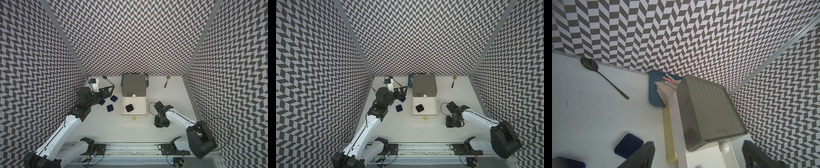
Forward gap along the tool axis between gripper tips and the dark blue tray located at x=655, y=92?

Roughly 32.3 centimetres ahead of the tips.

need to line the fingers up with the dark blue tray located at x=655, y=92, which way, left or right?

Hmm, left.

